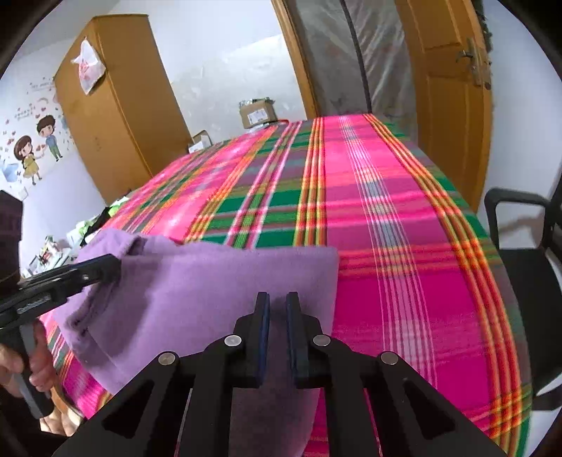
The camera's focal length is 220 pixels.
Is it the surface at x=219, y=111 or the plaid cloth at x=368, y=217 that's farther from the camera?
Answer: the surface at x=219, y=111
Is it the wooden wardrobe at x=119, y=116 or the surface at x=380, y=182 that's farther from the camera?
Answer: the wooden wardrobe at x=119, y=116
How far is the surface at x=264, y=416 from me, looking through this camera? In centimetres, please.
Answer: about 8.7 centimetres
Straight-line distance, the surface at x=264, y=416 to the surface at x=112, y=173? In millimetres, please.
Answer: about 1813 millimetres
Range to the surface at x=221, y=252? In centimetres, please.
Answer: about 17.5 centimetres
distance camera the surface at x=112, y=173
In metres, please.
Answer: about 1.230 metres
